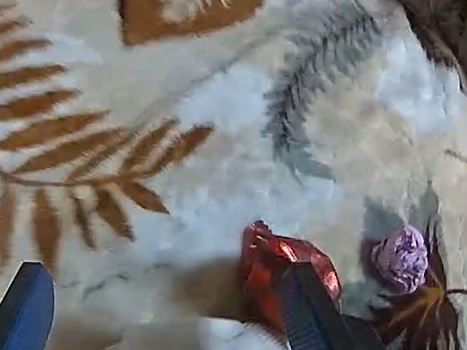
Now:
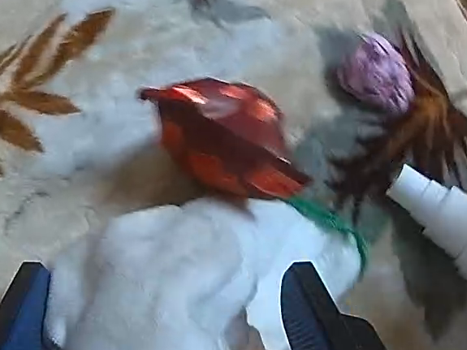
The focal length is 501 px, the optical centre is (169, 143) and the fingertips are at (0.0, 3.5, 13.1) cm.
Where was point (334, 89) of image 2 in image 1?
[364, 260]
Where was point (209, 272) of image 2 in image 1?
out of view
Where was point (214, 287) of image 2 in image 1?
out of view
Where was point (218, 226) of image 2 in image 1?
[267, 349]
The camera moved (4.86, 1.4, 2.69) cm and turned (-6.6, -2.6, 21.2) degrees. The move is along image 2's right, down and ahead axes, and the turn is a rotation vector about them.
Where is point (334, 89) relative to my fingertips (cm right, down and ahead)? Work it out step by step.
Match in image 1: (364, 260)
Lens distortion: too large to triangulate
Estimated depth ≈ 21.0 cm
Right of the camera ≈ 7.2 cm
Down from the camera ≈ -2.4 cm
From the fingertips = (right, down, depth) - fingertips = (7.2, -2.4, 21.0) - (0.0, 3.5, 13.1) = (7.2, -5.9, 7.9) cm
Would the fingertips close on that exact spot? no
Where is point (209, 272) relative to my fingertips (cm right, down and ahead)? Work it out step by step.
Match in image 1: out of view, so can't triangulate
Estimated depth ≈ 11.5 cm
Right of the camera = (x - centre x) · depth / focal length = (209 - 169) · 11.5 / 501 = 0.9 cm
Down from the camera = (y - centre y) · depth / focal length = (272 - 143) · 11.5 / 501 = 3.0 cm
From the fingertips = (right, down, depth) - fingertips = (0.9, 3.0, 11.5) - (0.0, 3.5, 13.1) = (0.9, -0.5, -1.6) cm
Would the fingertips close on that exact spot? yes
